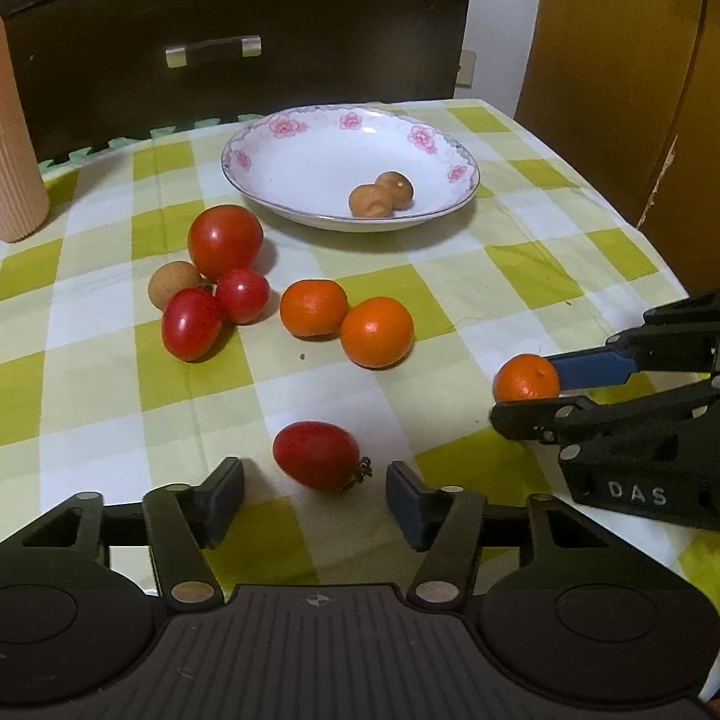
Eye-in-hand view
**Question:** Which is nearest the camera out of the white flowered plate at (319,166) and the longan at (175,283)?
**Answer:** longan

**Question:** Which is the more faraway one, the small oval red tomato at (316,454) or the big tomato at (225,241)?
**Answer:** big tomato

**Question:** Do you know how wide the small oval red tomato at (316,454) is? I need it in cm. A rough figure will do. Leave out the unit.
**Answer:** 3

